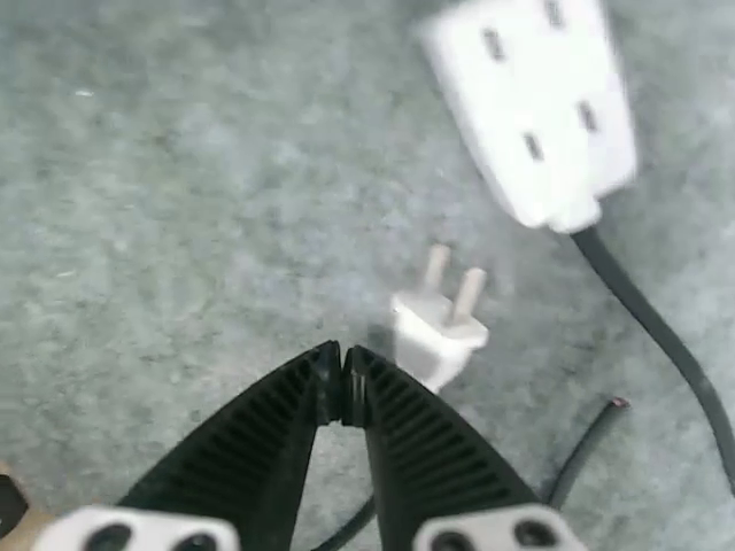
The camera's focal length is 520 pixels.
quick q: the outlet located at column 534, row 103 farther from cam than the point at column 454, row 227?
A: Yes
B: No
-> B
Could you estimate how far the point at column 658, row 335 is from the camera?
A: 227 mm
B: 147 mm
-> B
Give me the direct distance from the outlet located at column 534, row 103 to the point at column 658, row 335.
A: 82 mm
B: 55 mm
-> A
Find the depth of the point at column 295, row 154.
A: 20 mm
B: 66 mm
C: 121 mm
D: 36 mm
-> C
